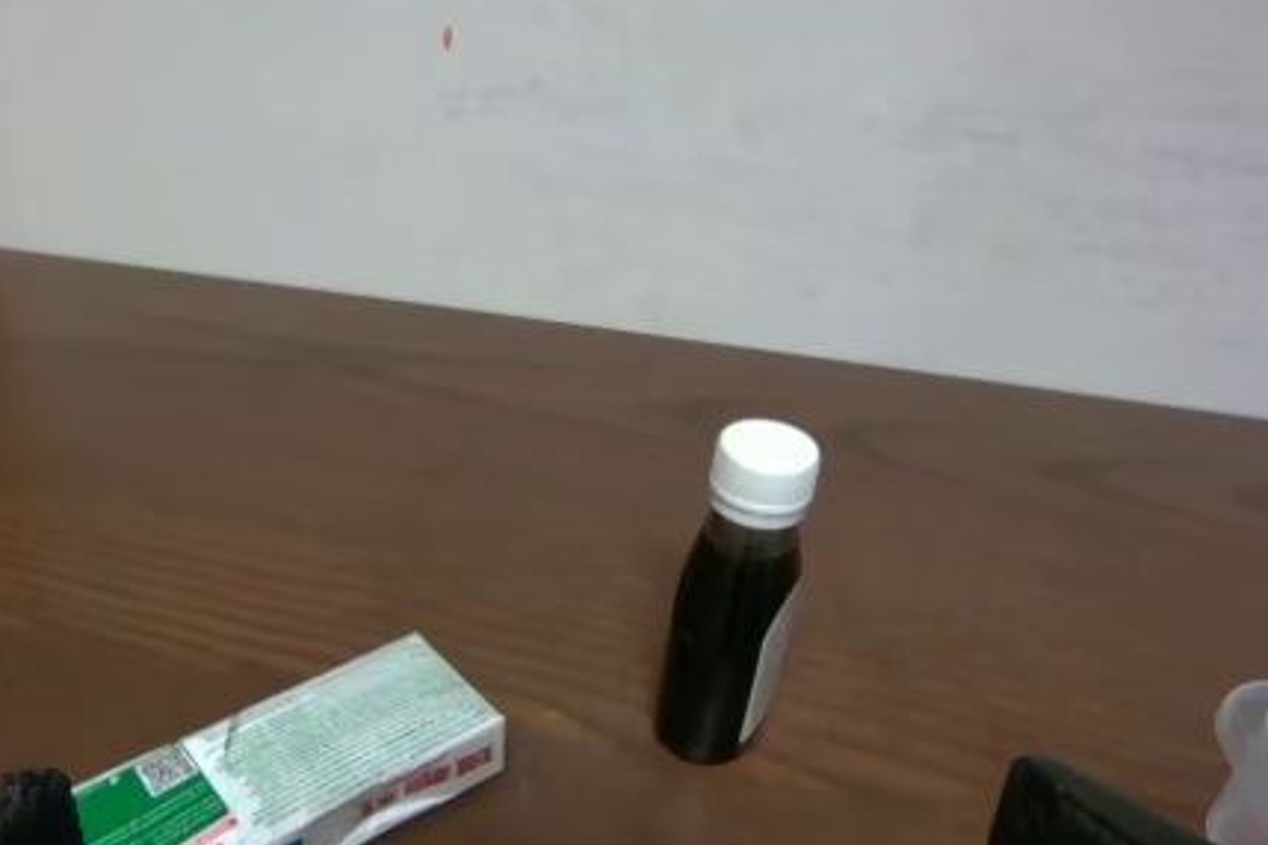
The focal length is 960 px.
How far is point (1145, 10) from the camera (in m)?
0.469
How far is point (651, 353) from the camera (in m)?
0.596
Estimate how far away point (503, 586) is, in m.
0.395
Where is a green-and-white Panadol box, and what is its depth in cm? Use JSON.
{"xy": [229, 813], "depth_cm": 25.5}
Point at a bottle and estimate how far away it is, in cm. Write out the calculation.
Location: (734, 601)
Edges: (682, 580), (795, 605)
Size in the image = √((795 − 682)² + (605 − 580)²) = 116 px
Actual size ≈ 3.5 cm
Distance from the camera = focal length × actual size / size in the image = 960 × 3.5 / 116 = 29.0 cm
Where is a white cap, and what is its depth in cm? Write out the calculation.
Location: (767, 450)
Edges: (753, 528), (774, 423)
Size in the image = √((774 − 753)² + (528 − 423)²) = 107 px
Actual size ≈ 3.1 cm
Distance from the camera = focal length × actual size / size in the image = 960 × 3.1 / 107 = 27.8 cm
